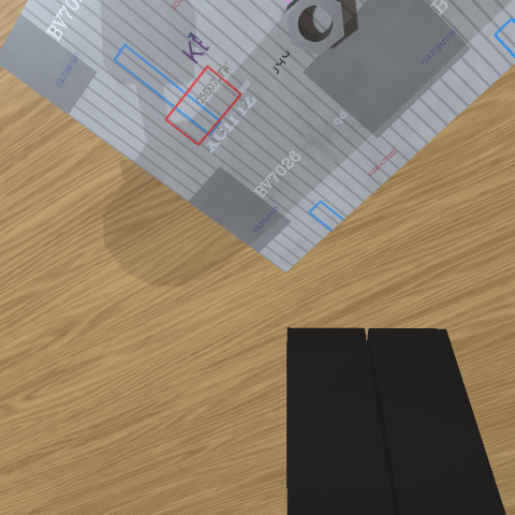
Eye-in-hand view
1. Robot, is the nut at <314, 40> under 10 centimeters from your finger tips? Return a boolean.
false
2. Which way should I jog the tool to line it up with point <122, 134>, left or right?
left
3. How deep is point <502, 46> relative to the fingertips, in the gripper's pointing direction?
about 29.5 centimeters
